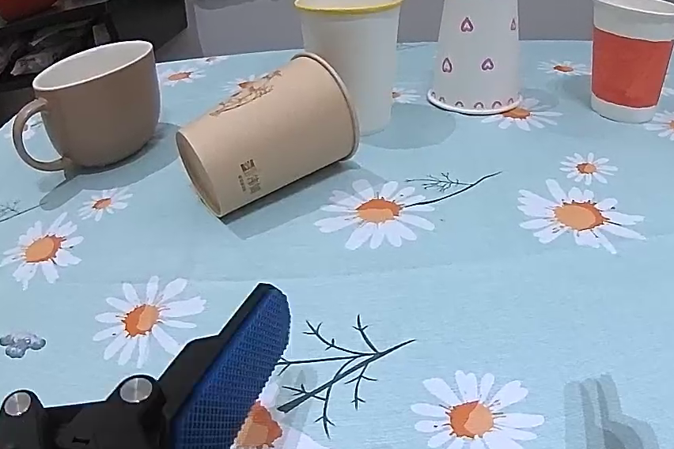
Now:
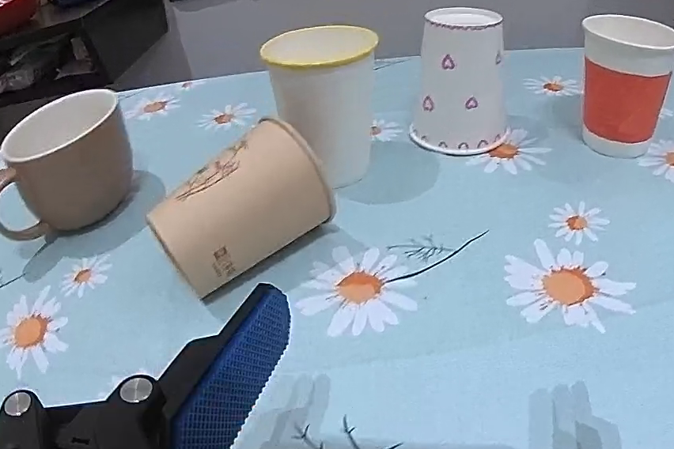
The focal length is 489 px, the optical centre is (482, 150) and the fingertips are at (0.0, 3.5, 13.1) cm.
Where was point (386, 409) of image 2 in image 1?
[401, 309]
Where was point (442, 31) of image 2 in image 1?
out of view
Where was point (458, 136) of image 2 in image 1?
[474, 96]
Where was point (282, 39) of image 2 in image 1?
out of view
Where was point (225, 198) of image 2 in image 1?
[257, 117]
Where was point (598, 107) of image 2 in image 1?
[606, 73]
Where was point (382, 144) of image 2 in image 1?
[402, 105]
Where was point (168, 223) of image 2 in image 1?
[199, 136]
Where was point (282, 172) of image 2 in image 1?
[313, 98]
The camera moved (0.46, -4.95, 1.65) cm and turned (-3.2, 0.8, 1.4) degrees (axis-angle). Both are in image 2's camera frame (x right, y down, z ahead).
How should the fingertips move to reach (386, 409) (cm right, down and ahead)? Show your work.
Match in image 1: (401, 309)
Lens distortion: too large to triangulate
Depth ≈ 17.4 cm
Right of the camera ≈ -3.8 cm
Down from the camera ≈ 10.4 cm
From the fingertips = (right, down, depth) - fingertips = (-3.8, 10.4, 17.4) - (0.0, 3.5, 13.1) = (-3.8, 6.9, 4.3) cm
Between the fingers? no
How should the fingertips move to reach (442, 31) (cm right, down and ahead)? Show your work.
Match in image 1: out of view, so can't triangulate
Depth ≈ 31.4 cm
Right of the camera ≈ -2.6 cm
Down from the camera ≈ -7.9 cm
From the fingertips = (right, down, depth) - fingertips = (-2.6, -7.9, 31.4) - (0.0, 3.5, 13.1) = (-2.6, -11.4, 18.3) cm
Between the fingers? no
